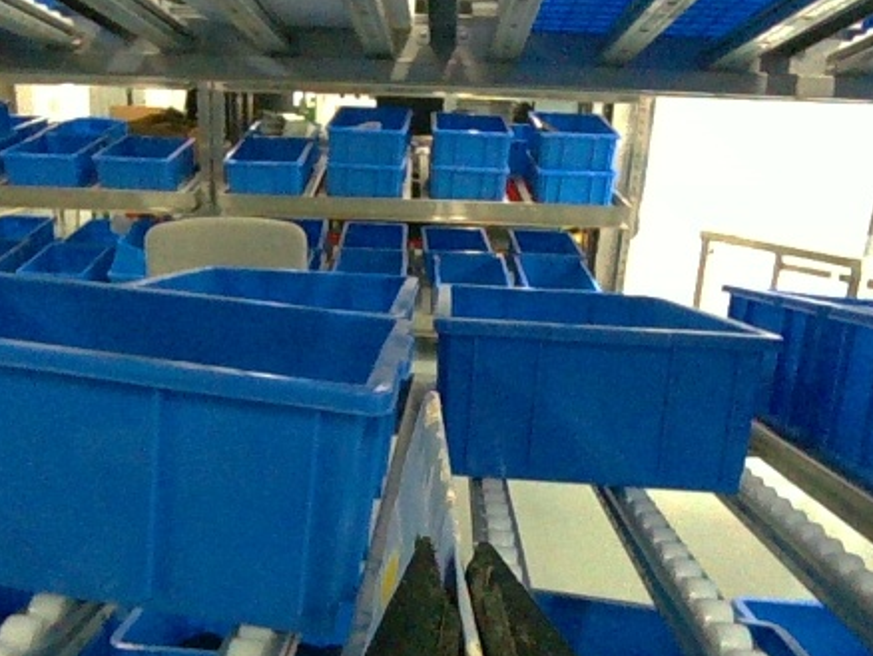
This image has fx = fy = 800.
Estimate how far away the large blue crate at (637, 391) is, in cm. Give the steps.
Actual size ≈ 32.0 cm
Endpoints: (439, 378), (755, 399)
Apparent size = √((755 - 439)² + (399 - 378)²) = 317 px
Depth = focal length × actual size / apparent size = 800 × 32.0 / 317 = 80.8 cm
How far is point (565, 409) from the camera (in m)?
0.815
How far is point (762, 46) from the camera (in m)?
0.953
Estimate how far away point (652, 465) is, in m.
0.827
